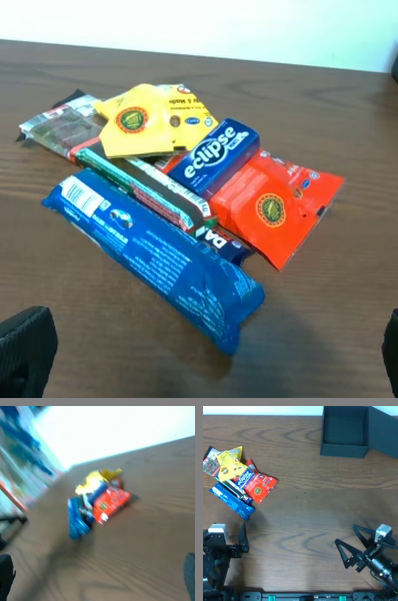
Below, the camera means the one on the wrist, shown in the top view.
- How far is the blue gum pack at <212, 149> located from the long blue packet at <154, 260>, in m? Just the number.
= 0.110
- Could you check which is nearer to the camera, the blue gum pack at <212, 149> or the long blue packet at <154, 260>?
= long blue packet
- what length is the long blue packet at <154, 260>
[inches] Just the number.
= 6.5
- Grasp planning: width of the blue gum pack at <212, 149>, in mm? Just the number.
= 39
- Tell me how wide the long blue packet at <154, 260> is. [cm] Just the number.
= 4.1
